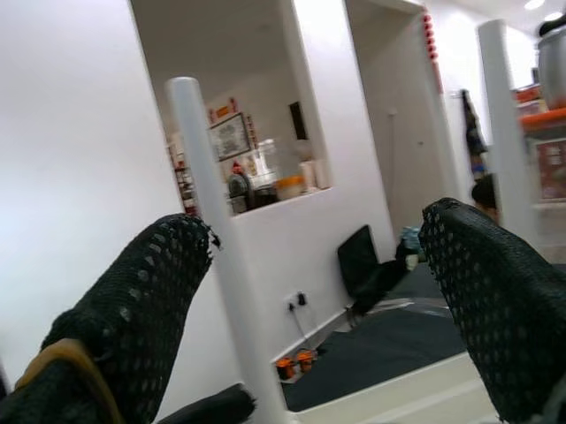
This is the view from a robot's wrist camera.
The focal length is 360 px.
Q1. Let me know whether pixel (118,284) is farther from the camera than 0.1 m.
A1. Nope.

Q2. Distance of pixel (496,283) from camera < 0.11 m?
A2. Yep.

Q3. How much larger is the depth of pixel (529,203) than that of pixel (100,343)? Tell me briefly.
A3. About 0.335 m.

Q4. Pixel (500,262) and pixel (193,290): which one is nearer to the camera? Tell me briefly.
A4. pixel (500,262)

